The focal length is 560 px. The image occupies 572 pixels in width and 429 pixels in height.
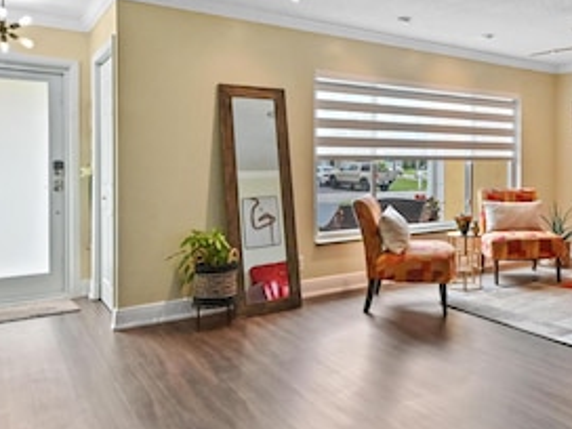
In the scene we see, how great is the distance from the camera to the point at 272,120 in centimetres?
504

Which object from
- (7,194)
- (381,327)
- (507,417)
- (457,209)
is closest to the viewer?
(507,417)

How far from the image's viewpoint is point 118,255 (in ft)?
15.1

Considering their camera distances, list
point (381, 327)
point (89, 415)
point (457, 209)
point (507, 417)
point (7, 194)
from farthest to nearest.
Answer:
1. point (457, 209)
2. point (7, 194)
3. point (381, 327)
4. point (89, 415)
5. point (507, 417)

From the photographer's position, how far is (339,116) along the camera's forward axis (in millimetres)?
5454

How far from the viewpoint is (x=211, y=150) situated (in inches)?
192

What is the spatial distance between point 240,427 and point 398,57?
13.7 ft

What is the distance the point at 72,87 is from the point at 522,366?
453 centimetres

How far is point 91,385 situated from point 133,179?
1.67m

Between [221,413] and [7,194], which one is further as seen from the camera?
[7,194]

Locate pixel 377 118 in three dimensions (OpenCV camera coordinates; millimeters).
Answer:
(983, -1002, 5674)

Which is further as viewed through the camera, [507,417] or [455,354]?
[455,354]

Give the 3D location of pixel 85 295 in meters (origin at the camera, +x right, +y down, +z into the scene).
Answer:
(-1.72, 0.71, 5.70)

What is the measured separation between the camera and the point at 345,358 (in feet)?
11.8

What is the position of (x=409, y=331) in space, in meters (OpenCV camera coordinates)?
(0.93, 0.85, 4.05)

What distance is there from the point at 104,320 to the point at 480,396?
121 inches

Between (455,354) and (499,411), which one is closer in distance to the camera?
(499,411)

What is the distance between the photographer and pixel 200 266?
4571 mm

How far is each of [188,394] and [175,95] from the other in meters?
2.44

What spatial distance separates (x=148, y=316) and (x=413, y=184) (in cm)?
306

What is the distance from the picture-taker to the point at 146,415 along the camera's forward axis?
3030 millimetres

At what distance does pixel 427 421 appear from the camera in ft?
8.66

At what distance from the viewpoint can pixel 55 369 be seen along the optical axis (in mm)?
3811
